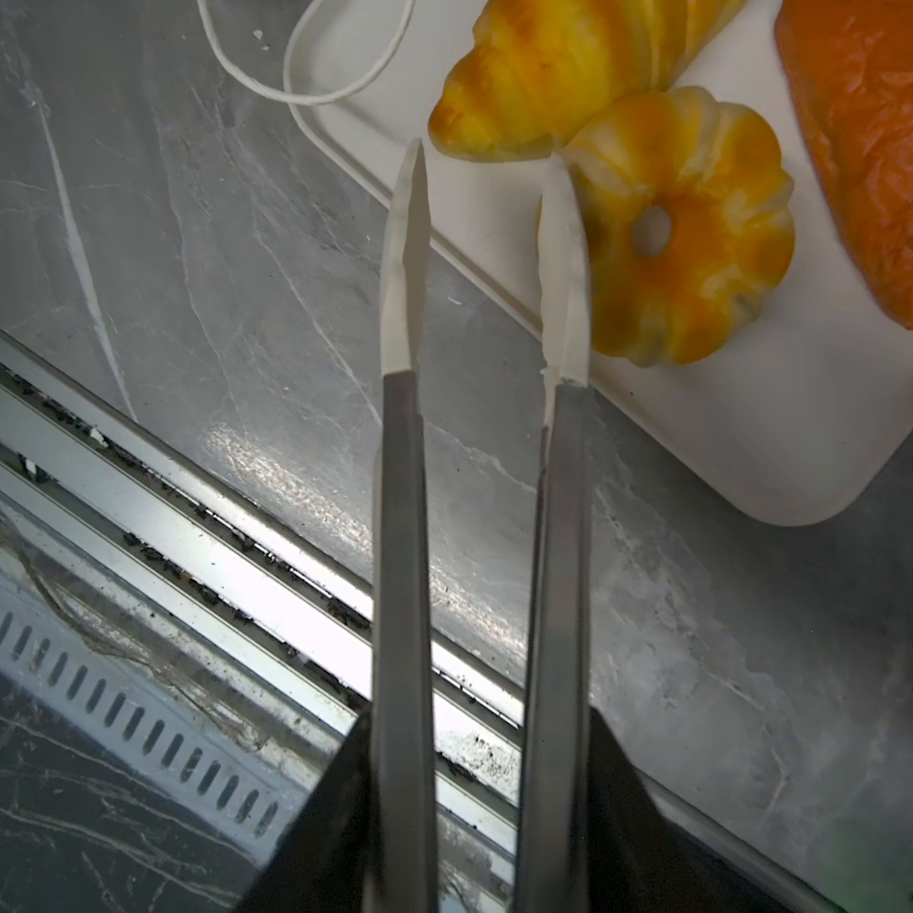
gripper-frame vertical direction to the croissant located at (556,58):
up
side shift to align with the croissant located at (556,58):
right by 3.2 centimeters
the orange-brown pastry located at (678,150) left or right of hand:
right
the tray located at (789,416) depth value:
22.5 centimeters
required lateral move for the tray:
right
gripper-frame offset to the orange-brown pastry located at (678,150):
right by 7.1 centimeters, then up by 9.2 centimeters, then forward by 13.5 centimeters
